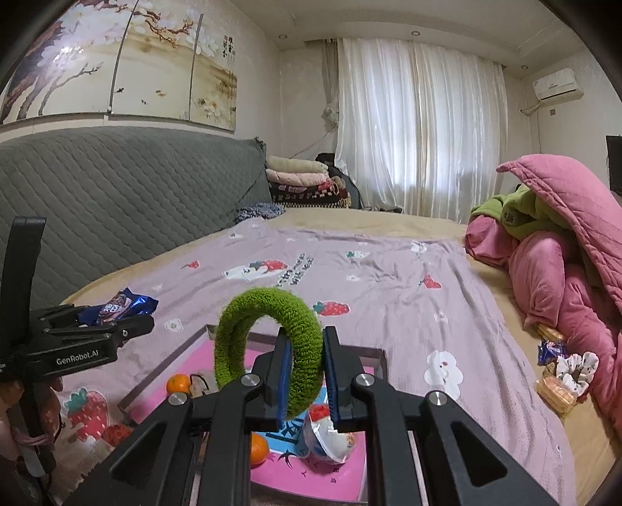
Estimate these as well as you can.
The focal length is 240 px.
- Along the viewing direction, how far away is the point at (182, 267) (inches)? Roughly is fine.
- Roughly 26in from the viewpoint.
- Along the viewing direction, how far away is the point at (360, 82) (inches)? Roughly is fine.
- Roughly 80in from the viewpoint.
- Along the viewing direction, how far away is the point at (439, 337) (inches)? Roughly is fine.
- Roughly 14in from the viewpoint.
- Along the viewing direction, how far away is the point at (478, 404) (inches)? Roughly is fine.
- Roughly 9in from the viewpoint.
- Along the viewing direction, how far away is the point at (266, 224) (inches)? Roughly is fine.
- Roughly 43in from the viewpoint.
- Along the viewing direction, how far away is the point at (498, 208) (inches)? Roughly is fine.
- Roughly 27in from the viewpoint.
